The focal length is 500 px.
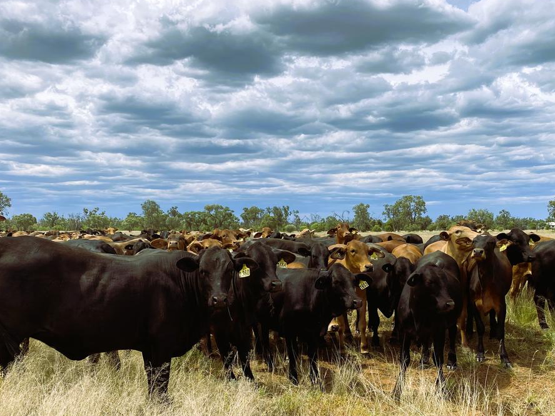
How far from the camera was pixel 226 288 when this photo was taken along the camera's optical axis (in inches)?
241

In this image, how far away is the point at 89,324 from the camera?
5733 mm

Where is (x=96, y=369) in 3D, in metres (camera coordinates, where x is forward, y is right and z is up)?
(7.26, -2.60, -2.32)

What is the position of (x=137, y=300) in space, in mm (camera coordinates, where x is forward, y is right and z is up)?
(5922, -1636, -1091)

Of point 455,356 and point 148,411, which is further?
point 455,356

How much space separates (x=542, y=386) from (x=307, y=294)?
3.97m

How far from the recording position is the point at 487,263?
8693 mm

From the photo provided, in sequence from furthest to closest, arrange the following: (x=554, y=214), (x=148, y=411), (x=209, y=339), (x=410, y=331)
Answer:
(x=554, y=214) → (x=209, y=339) → (x=410, y=331) → (x=148, y=411)

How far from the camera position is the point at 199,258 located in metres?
6.40

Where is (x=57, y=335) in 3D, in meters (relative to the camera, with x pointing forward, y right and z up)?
(5.72, -2.48, -1.44)

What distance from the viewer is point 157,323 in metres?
5.91

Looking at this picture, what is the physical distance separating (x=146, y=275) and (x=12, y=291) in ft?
4.63

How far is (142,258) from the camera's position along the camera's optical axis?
637 centimetres

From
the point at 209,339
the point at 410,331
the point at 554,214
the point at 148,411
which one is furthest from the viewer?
the point at 554,214

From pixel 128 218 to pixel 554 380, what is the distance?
7773cm

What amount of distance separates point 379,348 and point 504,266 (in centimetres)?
286

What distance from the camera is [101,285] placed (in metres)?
5.84

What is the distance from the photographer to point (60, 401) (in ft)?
18.8

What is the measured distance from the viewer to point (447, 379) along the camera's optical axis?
7.34 meters

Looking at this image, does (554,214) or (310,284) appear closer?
(310,284)

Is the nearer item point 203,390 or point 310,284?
point 203,390

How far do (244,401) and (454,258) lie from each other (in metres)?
5.81

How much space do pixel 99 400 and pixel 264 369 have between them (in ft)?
10.7
